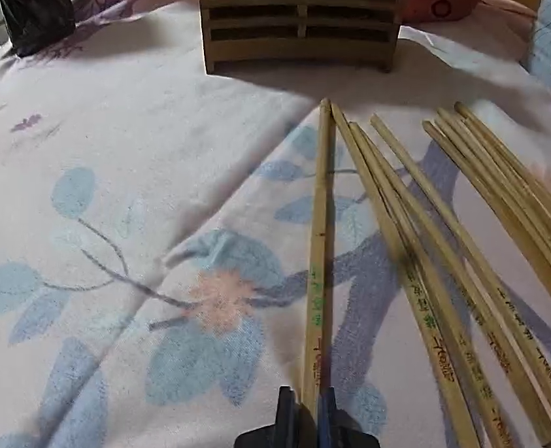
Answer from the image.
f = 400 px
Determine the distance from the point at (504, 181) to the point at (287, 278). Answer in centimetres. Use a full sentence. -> The straight-line distance between the point at (504, 181) and the point at (287, 278) is 14.2 centimetres.
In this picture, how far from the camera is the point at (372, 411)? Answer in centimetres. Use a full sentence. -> Relative to the camera, the point at (372, 411) sits at a depth of 12.0 centimetres.
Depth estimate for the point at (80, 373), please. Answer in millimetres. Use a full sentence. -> The point at (80, 373) has a depth from the camera of 127 millimetres.
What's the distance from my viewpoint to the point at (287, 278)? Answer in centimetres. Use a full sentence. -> The point at (287, 278) has a depth from the camera of 15.7 centimetres.
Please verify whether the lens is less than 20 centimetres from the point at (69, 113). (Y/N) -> N
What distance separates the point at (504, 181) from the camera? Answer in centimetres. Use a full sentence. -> The z-distance from the camera to the point at (504, 181) is 20.4 centimetres.
